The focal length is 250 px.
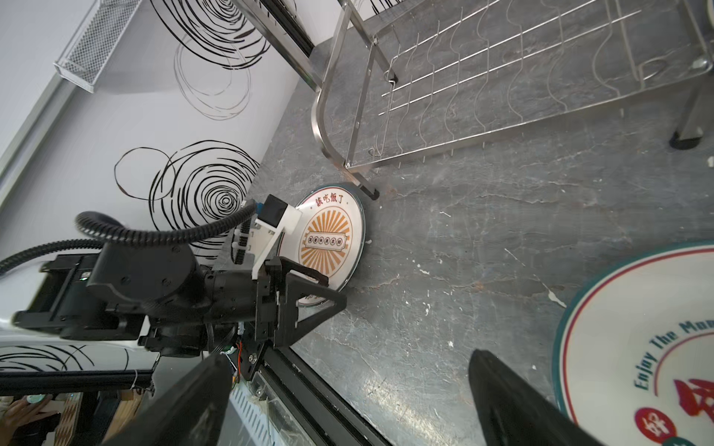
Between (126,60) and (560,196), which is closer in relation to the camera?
(560,196)

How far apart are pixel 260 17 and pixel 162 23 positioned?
0.535 meters

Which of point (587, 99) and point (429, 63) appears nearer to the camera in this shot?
point (587, 99)

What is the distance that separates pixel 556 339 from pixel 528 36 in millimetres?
357

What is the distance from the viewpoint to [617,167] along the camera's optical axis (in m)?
0.230

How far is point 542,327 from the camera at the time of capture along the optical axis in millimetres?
223

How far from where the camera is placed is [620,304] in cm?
19.3

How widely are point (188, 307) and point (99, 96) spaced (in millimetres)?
576

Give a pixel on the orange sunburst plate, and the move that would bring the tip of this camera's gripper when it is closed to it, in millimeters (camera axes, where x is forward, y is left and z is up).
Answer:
(328,238), offset (332, 34, 23)

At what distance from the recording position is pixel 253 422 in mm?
381

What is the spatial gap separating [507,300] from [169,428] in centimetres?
27.3

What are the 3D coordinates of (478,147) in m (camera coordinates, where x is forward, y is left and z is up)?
(0.322, -0.167, 0.090)

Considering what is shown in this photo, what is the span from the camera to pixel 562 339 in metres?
0.199

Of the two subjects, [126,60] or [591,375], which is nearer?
[591,375]

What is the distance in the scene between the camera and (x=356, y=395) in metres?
0.303

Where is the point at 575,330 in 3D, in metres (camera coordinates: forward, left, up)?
(0.198, -0.181, -0.081)

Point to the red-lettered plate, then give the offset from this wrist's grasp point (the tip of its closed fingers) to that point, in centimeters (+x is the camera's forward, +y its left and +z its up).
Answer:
[636,348], offset (9.4, -21.9, -3.9)

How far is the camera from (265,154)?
72.1cm

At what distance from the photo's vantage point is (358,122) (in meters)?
0.366
